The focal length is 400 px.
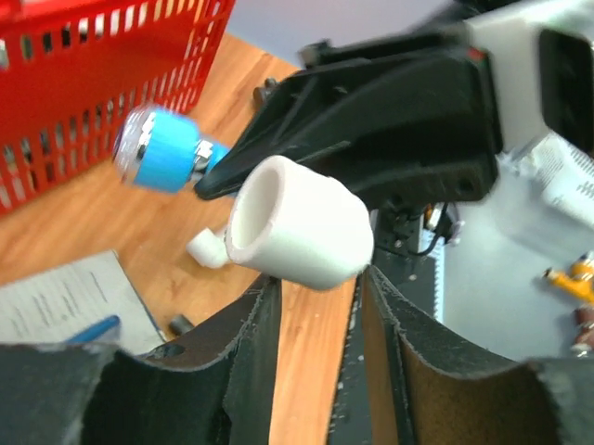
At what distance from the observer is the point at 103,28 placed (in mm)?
349

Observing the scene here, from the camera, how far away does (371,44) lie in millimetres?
179

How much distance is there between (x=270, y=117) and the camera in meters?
0.204

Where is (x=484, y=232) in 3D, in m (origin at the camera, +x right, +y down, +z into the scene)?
(0.325, 0.017, 0.674)

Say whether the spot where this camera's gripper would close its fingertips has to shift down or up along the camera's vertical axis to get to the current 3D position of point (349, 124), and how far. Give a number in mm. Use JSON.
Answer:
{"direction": "up", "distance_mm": 59}

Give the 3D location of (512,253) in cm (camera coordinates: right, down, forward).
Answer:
(37.5, 5.4, 66.8)

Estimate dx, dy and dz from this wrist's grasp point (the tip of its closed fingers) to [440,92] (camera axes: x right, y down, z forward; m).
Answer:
(0.045, -0.069, 0.001)

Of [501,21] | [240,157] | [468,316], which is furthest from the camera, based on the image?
[468,316]

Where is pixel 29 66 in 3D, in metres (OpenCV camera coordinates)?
(-0.202, -0.118, 0.317)

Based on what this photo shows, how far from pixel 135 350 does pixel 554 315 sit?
61.2 centimetres

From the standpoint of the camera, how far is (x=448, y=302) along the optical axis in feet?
1.826

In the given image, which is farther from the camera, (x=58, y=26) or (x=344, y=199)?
(x=58, y=26)

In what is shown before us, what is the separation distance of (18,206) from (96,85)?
0.500ft

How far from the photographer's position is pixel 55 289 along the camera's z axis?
377 mm

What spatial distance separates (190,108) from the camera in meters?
0.595

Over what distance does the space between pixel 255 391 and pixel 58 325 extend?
0.341 metres

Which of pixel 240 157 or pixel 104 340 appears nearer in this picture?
pixel 240 157

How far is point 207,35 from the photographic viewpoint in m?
0.491

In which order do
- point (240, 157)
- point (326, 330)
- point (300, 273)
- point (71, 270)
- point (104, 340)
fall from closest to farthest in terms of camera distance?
point (300, 273), point (240, 157), point (104, 340), point (71, 270), point (326, 330)

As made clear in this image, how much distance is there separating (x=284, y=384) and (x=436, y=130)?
33.8 cm

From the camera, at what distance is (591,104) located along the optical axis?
0.405ft

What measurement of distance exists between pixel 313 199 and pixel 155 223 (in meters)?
0.410

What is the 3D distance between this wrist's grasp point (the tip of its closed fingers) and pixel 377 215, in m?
0.468

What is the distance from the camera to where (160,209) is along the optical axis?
1.633 feet

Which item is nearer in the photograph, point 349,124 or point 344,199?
point 344,199

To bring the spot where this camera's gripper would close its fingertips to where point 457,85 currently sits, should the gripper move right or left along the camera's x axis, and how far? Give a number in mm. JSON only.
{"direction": "right", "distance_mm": 51}

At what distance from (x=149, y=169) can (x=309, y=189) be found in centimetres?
9.5
